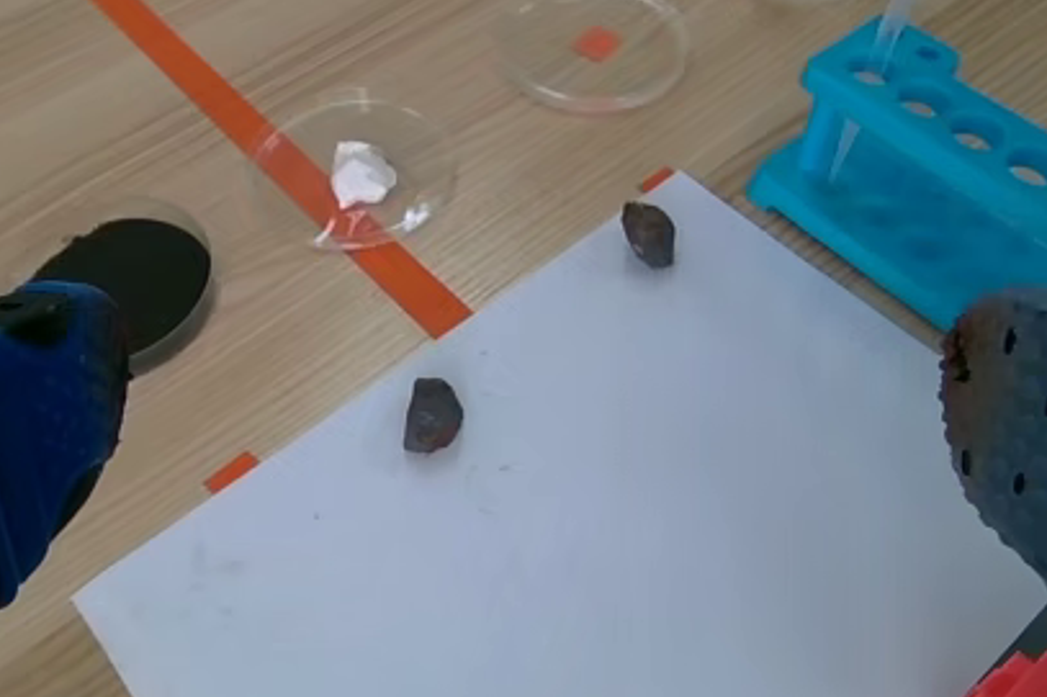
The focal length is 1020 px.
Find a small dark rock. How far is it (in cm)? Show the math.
Pixel: (433, 417)
Opposite edges: (433, 379), (433, 451)
Apparent size = 451 − 379 = 72 px
Real size ≈ 2.5 cm
Depth = focal length × real size / apparent size = 1020 × 2.5 / 72 = 35.4 cm
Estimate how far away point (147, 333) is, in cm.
39.5
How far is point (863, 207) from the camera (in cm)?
40.0
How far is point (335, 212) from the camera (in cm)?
43.4
